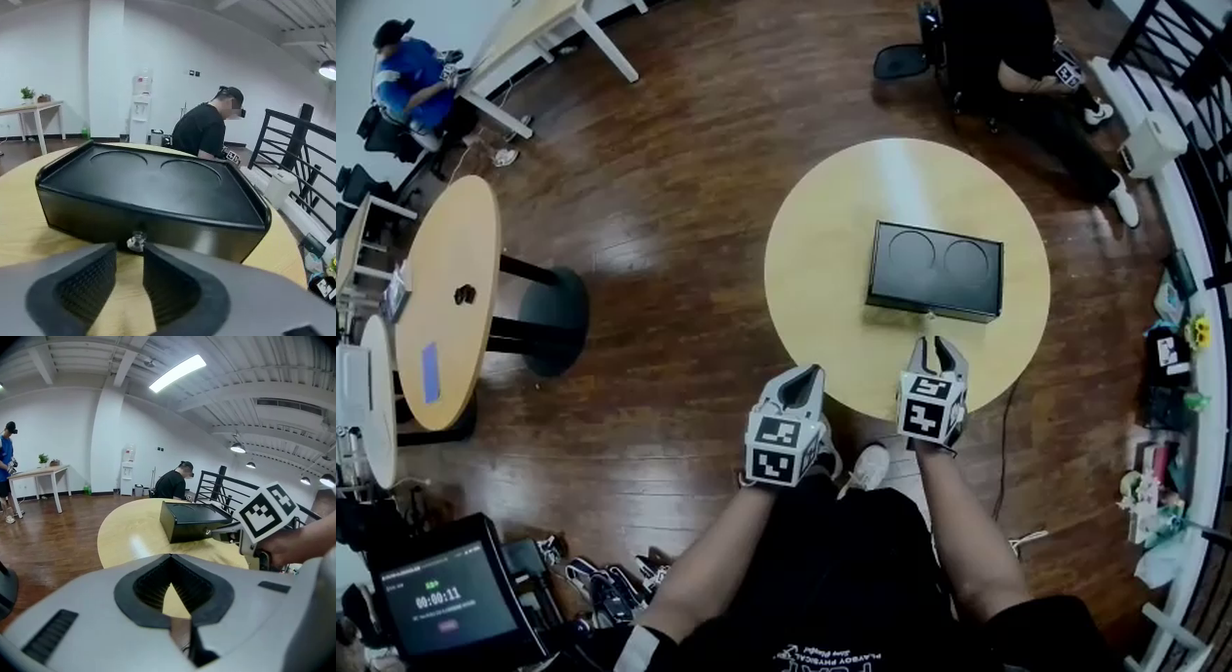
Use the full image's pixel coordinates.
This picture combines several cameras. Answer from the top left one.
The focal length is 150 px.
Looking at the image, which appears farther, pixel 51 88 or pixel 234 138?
pixel 234 138

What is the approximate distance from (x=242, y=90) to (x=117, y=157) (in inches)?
139.18

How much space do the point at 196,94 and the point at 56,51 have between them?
2.58m

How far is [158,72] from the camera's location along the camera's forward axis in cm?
233.5

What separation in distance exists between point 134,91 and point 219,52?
1789 mm

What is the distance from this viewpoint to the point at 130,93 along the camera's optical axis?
2.36 metres

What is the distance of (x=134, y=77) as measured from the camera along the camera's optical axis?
2248 mm

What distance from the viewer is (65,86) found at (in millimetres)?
1941

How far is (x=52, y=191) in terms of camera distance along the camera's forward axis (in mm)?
109

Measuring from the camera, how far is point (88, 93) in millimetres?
2013

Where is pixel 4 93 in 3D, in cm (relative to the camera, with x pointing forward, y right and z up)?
(148.3, -288.9, 149.0)

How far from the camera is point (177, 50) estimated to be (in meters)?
2.25

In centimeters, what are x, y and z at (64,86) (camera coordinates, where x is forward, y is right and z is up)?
(193.5, -167.9, 146.9)

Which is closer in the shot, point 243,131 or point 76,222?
point 76,222

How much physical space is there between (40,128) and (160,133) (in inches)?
70.97

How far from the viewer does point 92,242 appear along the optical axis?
0.14m

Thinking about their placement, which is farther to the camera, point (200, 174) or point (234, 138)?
point (234, 138)

